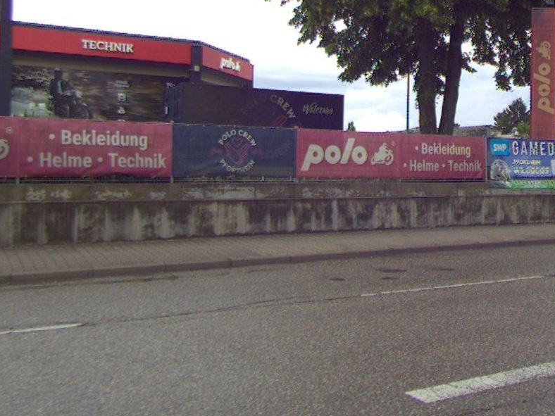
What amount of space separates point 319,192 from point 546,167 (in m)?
6.67

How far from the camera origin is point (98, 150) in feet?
40.4

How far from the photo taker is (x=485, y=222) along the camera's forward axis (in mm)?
15326

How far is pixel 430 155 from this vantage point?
15.3 metres

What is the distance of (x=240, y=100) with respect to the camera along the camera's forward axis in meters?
23.9

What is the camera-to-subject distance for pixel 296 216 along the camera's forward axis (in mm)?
13856

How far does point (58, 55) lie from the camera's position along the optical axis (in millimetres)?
27843

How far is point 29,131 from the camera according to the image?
11896mm

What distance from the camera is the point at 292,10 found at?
21.4 m

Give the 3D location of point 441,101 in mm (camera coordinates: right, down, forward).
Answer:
(5320, -3324, 21866)

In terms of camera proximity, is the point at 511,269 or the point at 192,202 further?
the point at 192,202

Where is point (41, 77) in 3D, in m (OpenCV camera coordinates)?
(-8.93, -4.89, 27.66)

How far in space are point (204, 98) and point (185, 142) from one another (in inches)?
425

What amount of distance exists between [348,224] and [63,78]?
17.7 meters

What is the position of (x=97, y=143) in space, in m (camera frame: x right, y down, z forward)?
(-3.05, -1.09, 12.35)

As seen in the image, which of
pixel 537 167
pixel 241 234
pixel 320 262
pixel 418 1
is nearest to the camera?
pixel 320 262

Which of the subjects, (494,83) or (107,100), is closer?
(494,83)

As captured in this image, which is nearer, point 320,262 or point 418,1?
point 320,262

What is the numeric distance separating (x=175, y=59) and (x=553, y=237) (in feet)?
64.6

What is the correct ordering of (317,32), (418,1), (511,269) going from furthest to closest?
1. (317,32)
2. (418,1)
3. (511,269)

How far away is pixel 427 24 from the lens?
2203cm

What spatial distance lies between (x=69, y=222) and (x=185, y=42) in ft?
61.2

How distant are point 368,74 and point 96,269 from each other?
1723cm
